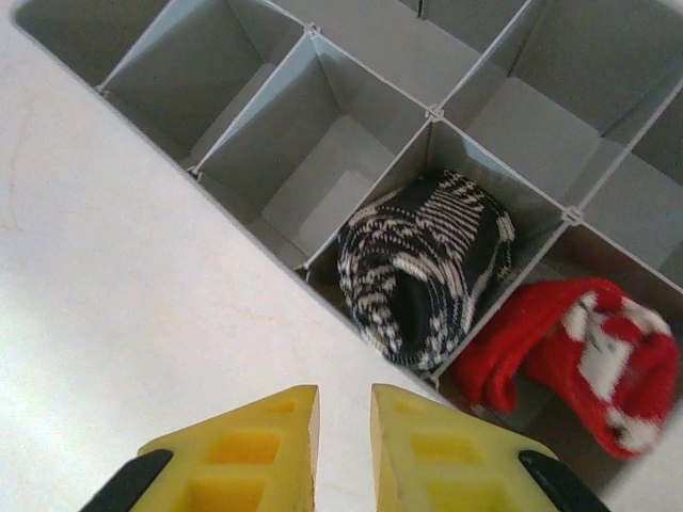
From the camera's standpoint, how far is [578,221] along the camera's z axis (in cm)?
14.1

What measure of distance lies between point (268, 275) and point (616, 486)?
7.05 inches

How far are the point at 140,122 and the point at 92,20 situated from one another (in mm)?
68

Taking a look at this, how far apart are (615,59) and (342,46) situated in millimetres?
140

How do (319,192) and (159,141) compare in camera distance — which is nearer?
(159,141)

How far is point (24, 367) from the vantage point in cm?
25.7

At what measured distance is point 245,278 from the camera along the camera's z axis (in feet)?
0.794

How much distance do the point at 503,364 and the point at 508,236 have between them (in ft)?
0.169

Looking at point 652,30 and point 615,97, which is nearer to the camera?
point 652,30

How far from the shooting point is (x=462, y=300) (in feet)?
0.439

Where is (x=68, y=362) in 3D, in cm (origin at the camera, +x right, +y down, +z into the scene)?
(-16.5, 6.5, 25.3)

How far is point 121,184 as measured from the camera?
0.860 ft

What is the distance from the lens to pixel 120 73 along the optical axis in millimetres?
181

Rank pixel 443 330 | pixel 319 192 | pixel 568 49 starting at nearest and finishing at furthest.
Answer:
1. pixel 443 330
2. pixel 568 49
3. pixel 319 192

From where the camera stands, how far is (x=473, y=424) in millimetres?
72

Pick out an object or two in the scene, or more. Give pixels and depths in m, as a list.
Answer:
- red sock (566,352): 0.129 m
- grey divided tray (267,160): 0.206 m

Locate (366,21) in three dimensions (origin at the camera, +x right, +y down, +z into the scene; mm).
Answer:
(16, -137, 244)

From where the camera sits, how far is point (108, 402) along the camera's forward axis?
9.67 inches
